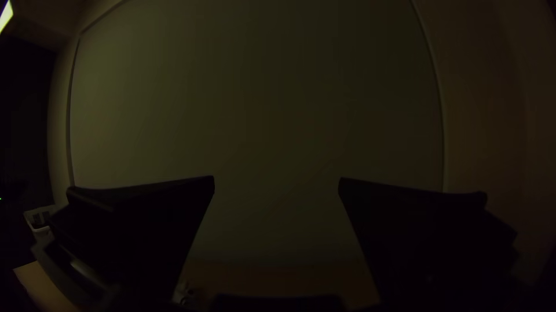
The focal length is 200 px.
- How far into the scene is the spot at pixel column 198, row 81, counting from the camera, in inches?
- 23.7 in.
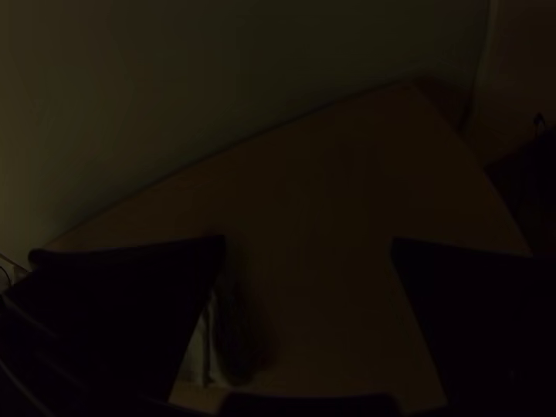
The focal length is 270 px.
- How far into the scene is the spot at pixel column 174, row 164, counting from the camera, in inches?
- 20.4 in.
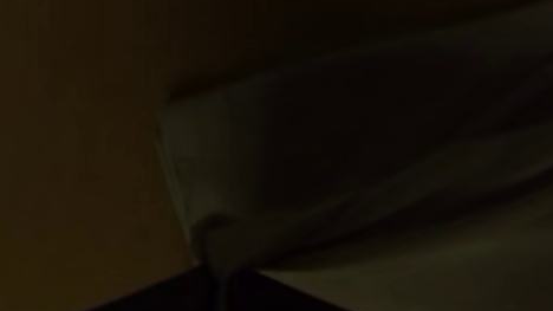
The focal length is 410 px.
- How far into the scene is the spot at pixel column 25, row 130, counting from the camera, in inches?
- 7.4 in.
